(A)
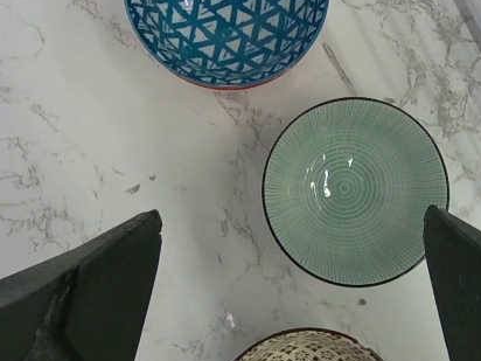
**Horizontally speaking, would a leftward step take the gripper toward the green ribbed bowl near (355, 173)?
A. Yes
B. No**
B

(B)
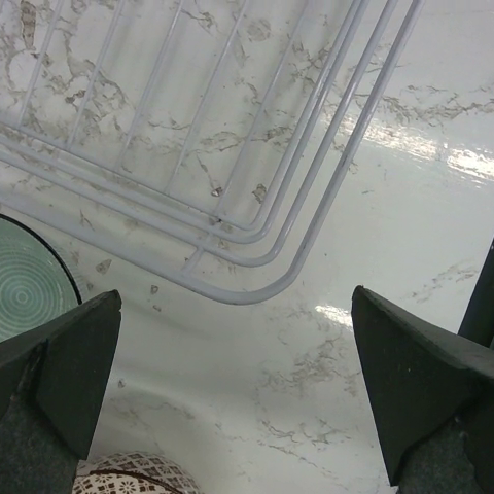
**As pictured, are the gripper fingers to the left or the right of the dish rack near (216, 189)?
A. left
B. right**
B

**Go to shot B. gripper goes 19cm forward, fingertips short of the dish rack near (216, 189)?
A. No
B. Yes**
A

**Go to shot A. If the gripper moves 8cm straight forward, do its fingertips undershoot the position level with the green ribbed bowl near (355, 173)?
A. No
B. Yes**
B

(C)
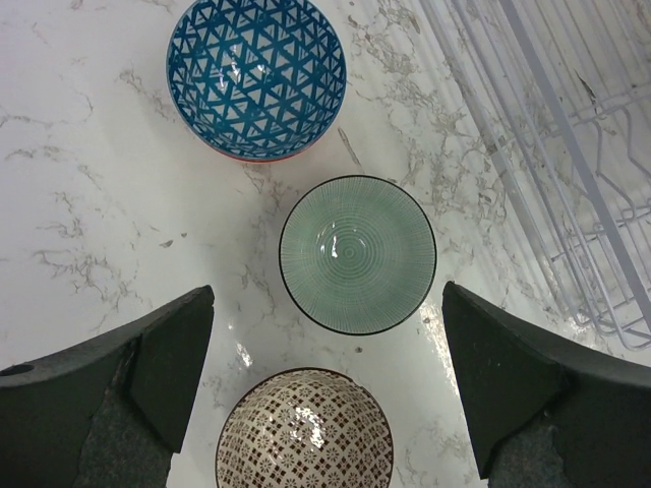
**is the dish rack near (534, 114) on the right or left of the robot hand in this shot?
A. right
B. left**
A

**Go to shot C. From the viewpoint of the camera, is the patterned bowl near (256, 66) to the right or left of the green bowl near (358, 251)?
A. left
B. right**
A

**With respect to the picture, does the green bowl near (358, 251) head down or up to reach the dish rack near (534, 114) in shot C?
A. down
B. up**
B

